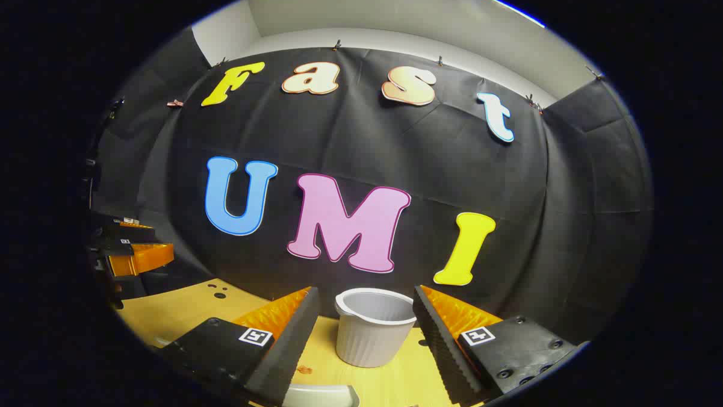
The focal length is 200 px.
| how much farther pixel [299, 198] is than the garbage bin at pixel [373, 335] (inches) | 11.5 |
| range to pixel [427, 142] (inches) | 23.4 |
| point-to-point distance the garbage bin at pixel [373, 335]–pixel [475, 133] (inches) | 31.1 |
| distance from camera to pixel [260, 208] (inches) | 24.2 |
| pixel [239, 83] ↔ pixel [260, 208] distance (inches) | 27.5 |
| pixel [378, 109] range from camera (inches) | 23.6 |
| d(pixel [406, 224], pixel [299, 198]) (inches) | 14.3 |
